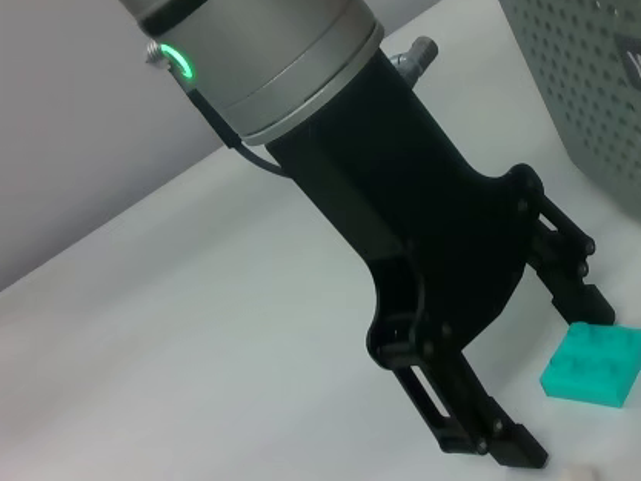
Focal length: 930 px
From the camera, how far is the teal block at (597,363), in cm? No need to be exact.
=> 34 centimeters from the camera.
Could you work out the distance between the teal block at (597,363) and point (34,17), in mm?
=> roughly 475 millimeters
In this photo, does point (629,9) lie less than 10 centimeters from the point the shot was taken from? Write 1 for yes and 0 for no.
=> 0
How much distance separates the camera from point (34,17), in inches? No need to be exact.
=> It's 26 inches away.
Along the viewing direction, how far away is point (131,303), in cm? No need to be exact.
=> About 59 centimeters.
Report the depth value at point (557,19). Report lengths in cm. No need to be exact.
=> It's about 34 centimeters away.
